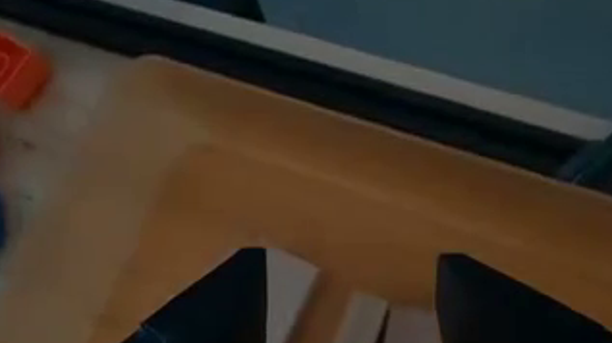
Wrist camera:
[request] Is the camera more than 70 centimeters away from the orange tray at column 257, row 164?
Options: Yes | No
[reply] No
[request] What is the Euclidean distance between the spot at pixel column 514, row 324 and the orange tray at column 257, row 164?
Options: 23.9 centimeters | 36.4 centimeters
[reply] 23.9 centimeters
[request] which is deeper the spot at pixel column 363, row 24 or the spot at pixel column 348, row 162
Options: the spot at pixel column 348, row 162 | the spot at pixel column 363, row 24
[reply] the spot at pixel column 363, row 24
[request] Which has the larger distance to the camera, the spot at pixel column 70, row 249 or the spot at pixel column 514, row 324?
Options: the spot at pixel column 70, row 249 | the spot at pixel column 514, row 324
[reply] the spot at pixel column 70, row 249
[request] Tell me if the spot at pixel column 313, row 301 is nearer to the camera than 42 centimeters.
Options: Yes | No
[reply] Yes
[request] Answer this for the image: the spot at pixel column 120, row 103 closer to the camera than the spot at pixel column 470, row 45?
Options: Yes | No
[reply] Yes
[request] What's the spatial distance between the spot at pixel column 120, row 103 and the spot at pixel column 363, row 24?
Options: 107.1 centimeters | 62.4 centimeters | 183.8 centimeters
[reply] 107.1 centimeters
